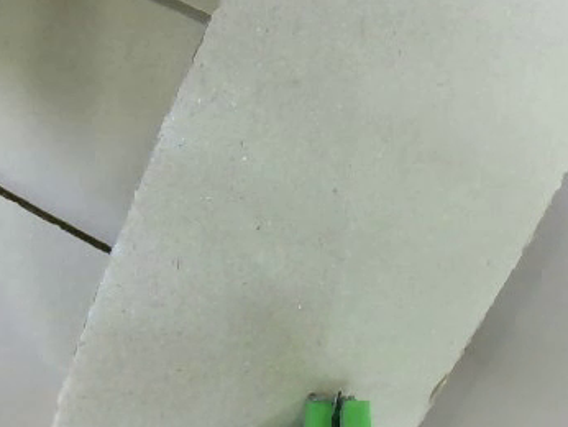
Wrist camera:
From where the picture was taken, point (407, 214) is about 0.130 m away.
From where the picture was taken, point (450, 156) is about 0.127 m away.
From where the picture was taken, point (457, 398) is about 0.210 m away.
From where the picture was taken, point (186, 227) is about 0.131 m away.
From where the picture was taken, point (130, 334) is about 0.136 m away.
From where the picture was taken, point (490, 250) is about 0.132 m away.
